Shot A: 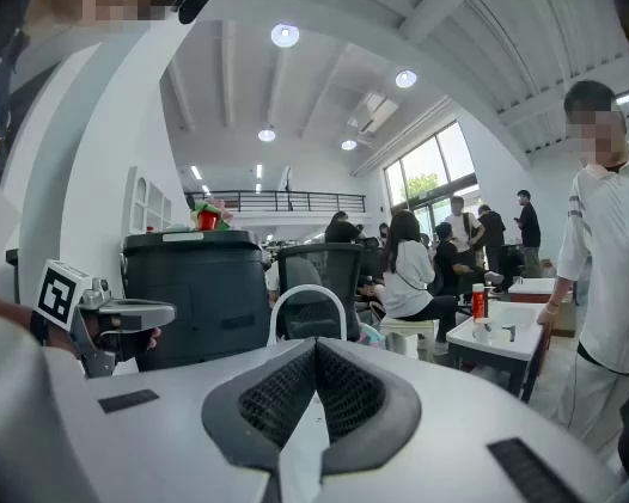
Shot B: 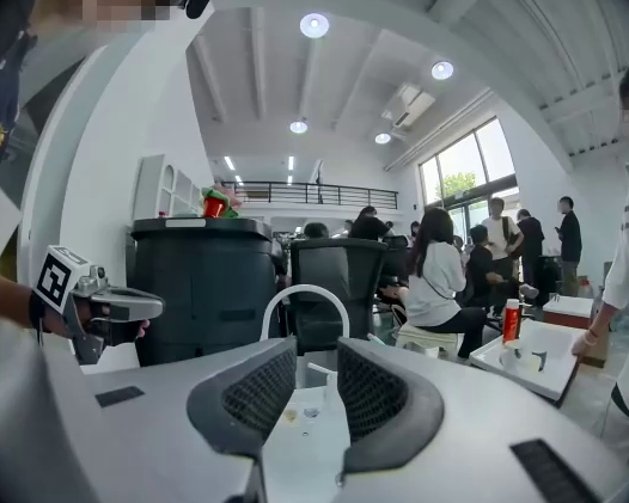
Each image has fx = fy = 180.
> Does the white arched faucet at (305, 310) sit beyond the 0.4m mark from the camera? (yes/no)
yes
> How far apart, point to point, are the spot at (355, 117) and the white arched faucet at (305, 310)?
6.51m
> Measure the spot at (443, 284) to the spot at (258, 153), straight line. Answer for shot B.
6.46m
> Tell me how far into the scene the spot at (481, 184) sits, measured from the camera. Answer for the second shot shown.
3.46m
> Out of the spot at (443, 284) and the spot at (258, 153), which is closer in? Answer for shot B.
the spot at (443, 284)
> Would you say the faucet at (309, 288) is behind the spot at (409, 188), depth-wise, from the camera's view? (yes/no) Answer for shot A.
no
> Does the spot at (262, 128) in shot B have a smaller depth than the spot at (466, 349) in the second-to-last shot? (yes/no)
no
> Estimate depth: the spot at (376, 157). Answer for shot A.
5.70m
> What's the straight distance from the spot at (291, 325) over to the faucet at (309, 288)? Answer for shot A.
0.57m
